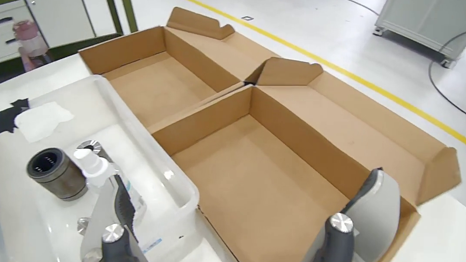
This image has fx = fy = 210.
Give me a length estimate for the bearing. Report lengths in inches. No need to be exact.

From one end to the other, the bearing is roughly 3 inches.

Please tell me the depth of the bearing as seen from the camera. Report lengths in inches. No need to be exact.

In camera coordinates, the bearing has a depth of 10 inches.

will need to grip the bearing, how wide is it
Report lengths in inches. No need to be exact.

The estimated width of the bearing is 2 inches.

